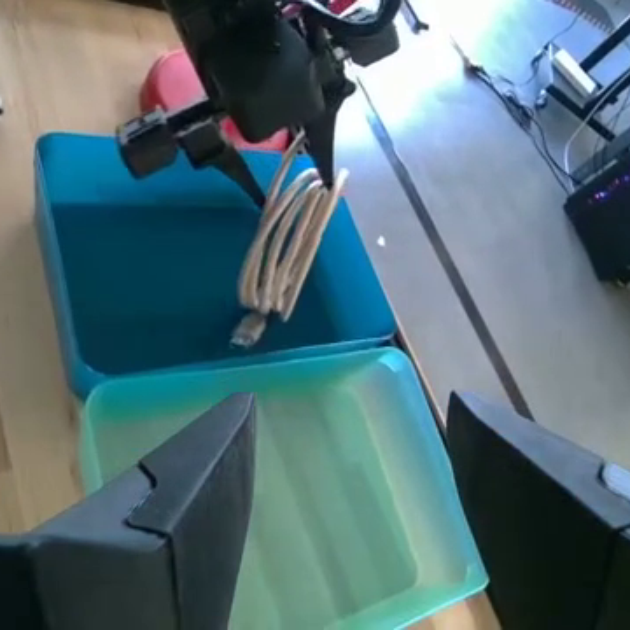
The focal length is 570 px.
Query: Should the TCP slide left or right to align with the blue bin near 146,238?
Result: left
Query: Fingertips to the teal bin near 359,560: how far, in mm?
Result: Looks like 356 mm.
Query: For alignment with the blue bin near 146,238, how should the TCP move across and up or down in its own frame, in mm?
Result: You'd move 142 mm to the left and 47 mm down.
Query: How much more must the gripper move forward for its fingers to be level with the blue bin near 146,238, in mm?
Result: 363 mm or so.
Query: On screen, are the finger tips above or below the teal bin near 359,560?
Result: The finger tips appear above the teal bin near 359,560 in the photo.
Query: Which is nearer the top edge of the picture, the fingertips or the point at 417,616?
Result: The fingertips are nearer the top of the picture than the point at 417,616.
